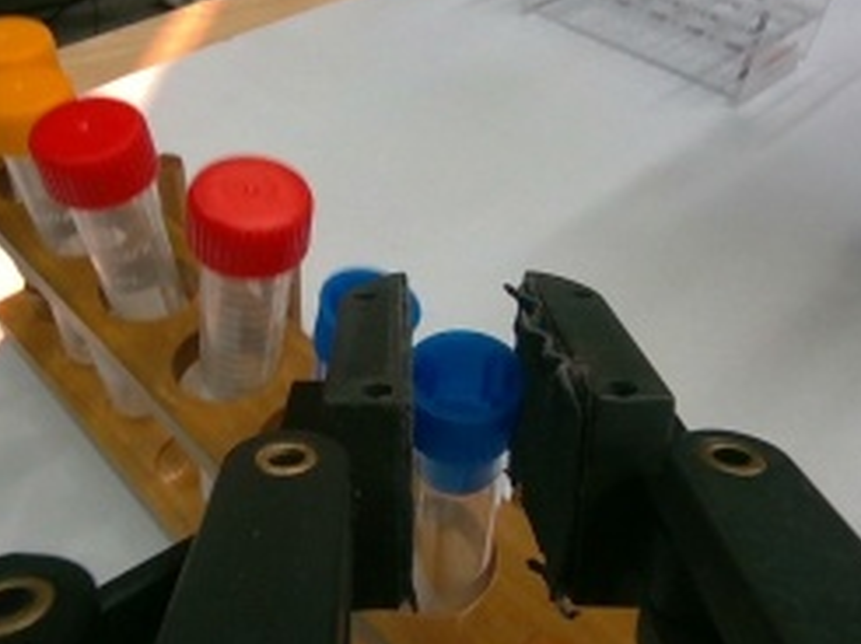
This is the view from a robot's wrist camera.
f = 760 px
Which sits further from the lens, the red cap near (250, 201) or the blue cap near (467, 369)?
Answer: red cap
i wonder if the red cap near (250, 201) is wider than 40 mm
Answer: nope
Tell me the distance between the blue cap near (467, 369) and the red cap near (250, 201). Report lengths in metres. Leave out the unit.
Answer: 0.051
